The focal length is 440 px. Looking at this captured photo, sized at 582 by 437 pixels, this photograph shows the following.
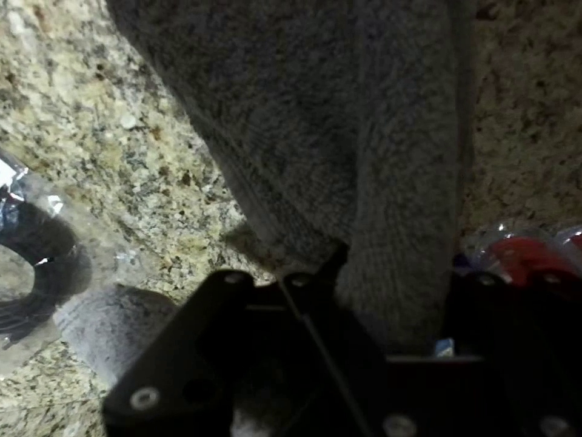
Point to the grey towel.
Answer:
[291, 109]

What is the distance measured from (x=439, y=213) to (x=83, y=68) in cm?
23.7

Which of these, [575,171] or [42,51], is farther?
[575,171]

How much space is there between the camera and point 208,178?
31.8 cm

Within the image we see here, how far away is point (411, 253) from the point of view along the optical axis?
11.5 centimetres

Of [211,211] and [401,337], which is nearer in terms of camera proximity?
[401,337]

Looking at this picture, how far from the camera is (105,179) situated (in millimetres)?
309

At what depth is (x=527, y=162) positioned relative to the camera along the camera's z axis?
34.4cm

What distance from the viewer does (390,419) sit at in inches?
2.75

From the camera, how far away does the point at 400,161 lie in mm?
116

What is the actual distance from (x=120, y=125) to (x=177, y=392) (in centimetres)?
24.0

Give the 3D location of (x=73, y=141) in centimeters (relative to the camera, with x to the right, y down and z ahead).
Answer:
(-14.2, -5.0, 29.0)

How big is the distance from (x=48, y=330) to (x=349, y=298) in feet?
1.157

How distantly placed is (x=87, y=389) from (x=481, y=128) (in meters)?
0.429

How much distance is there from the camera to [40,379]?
421 millimetres

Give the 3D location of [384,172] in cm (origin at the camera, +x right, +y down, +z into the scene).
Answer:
(2.5, -1.2, 11.8)

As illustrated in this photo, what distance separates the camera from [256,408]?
0.110m

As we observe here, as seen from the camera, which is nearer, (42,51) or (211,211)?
(42,51)
